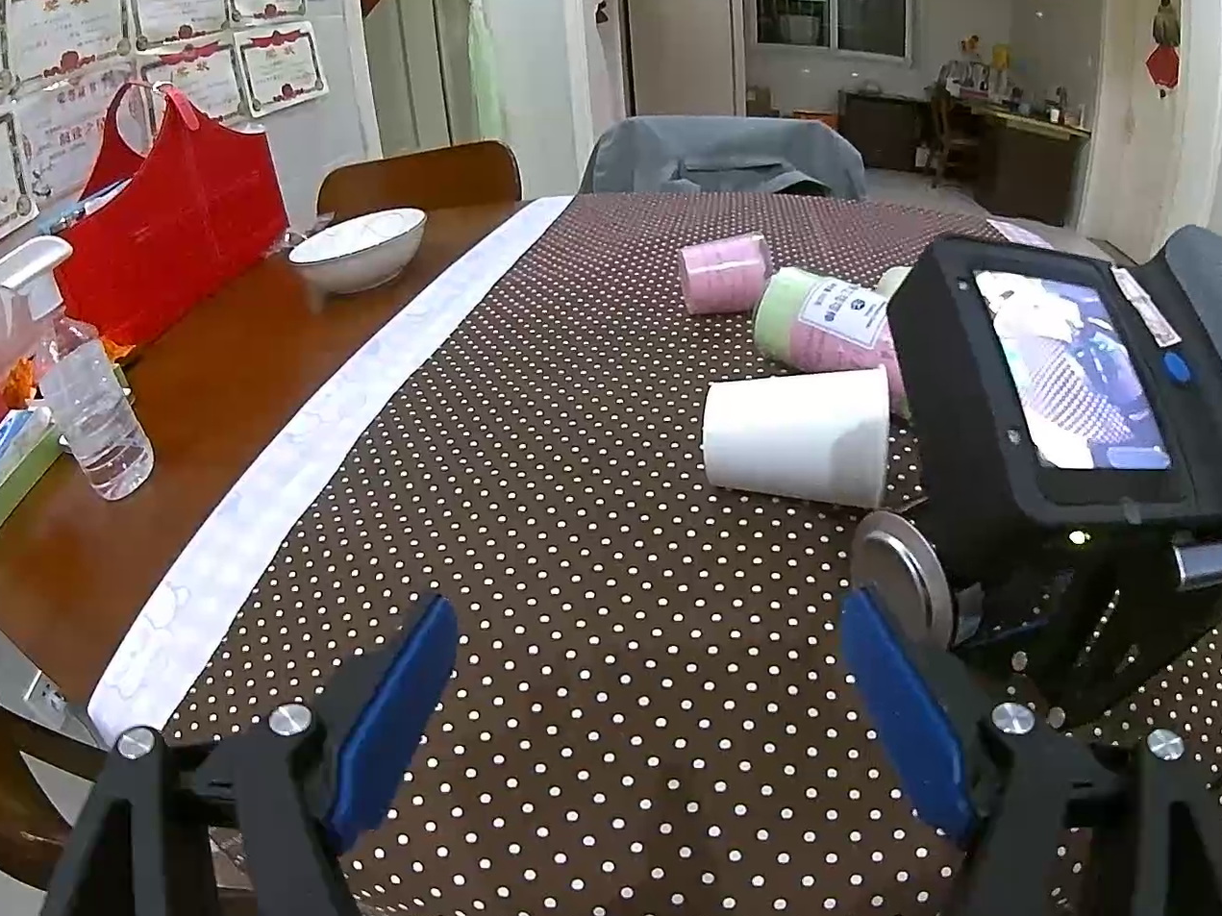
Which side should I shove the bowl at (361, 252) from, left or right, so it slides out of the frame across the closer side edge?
right

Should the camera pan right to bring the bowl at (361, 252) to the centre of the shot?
no

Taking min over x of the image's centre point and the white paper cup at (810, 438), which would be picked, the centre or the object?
the centre

